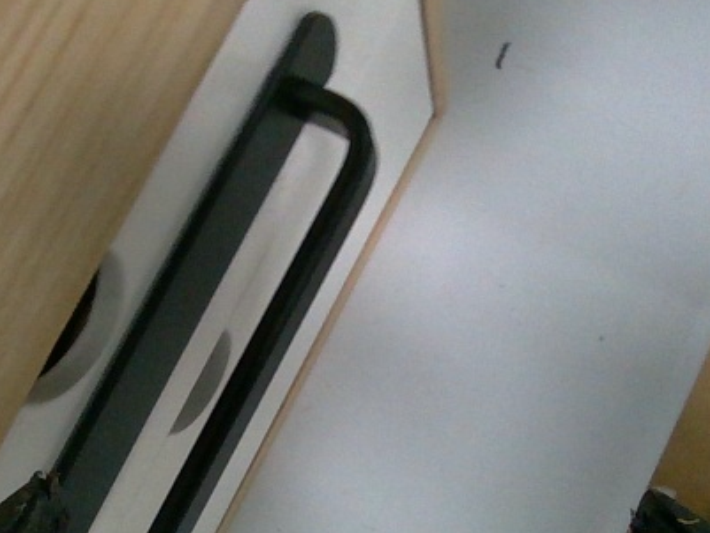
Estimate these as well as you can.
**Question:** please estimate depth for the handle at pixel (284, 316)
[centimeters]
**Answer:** 17.6 centimeters

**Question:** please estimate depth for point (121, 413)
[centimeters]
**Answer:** 17.7 centimeters

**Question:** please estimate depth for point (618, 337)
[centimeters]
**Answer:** 31.6 centimeters

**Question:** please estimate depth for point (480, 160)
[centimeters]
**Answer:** 35.2 centimeters

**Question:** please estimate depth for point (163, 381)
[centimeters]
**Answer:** 19.2 centimeters

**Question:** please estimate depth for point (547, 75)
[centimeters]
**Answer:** 35.9 centimeters

